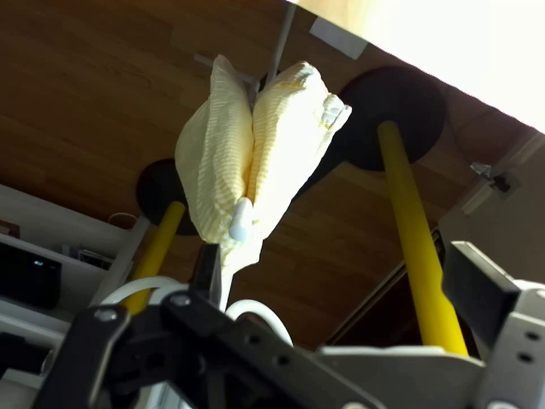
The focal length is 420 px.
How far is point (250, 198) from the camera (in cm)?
40.1
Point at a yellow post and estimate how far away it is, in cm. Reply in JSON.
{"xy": [441, 334], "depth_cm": 68.2}
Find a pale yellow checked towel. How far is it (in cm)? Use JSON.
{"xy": [247, 155], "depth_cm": 46.4}
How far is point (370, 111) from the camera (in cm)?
128.2
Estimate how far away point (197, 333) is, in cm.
9.9
